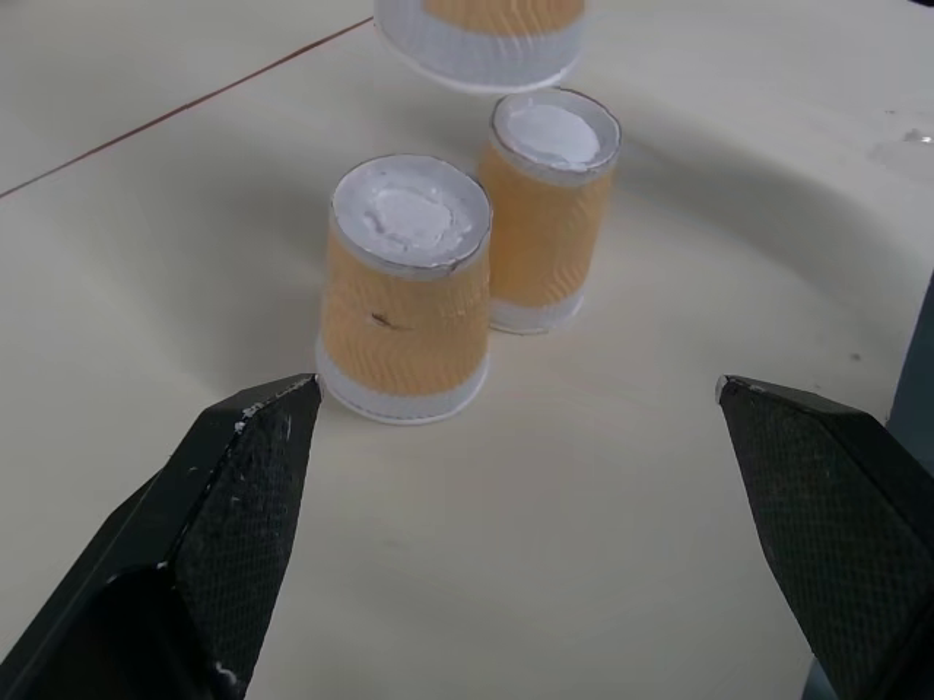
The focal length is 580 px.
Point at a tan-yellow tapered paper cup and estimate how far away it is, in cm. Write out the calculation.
Position in the image: (403, 360)
Opposite edges: (401, 423), (406, 155)
Size in pixels = sqrt((406 - 401)**2 + (423 - 155)**2) = 268 px
Physical size ~ 10.6 cm
Distance from the camera = focal length * physical size / size in pixels = 580 * 10.6 / 268 = 22.9 cm
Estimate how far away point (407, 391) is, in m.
0.225
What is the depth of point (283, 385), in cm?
9.2
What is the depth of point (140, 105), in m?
0.318
